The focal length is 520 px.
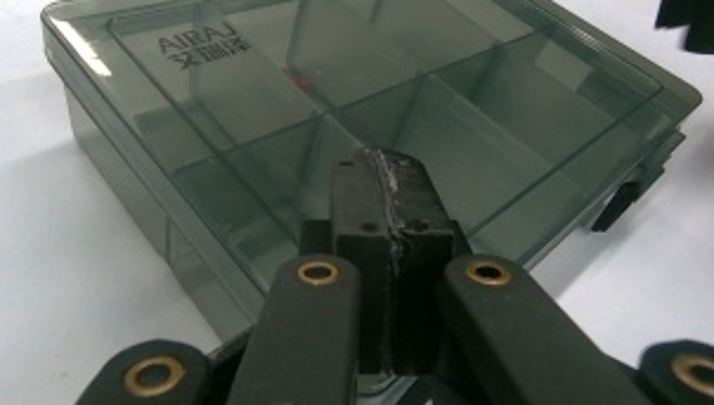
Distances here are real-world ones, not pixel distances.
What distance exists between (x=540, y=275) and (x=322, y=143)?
9.5cm

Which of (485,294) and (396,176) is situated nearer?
(485,294)

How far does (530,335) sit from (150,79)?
12.0 centimetres

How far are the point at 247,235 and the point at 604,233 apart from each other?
0.521ft

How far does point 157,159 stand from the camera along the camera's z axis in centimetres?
11.8

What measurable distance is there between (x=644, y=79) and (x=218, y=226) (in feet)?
0.620

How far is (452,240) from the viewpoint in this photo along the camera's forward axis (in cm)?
8.1

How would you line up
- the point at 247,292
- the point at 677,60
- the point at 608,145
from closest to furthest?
the point at 247,292 → the point at 608,145 → the point at 677,60

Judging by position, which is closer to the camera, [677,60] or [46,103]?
[46,103]

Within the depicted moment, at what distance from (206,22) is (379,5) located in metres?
0.083

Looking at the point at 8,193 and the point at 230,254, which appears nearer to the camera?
the point at 230,254

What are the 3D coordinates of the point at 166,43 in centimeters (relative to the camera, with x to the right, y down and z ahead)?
(-5.9, -4.9, 15.3)

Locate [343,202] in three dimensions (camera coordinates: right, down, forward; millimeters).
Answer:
(-2, 0, 89)

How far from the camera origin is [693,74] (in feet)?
1.137

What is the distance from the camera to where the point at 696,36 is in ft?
0.646

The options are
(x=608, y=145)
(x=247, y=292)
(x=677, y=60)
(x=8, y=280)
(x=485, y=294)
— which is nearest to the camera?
(x=485, y=294)

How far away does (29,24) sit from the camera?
19.6cm

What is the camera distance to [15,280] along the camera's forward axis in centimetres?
12.9

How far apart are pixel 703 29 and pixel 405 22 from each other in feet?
0.359

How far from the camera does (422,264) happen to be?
0.081 m

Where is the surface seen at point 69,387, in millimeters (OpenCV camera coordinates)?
(-68, 44, 117)

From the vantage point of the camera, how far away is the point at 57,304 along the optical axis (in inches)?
5.06

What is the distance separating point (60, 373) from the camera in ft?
0.388
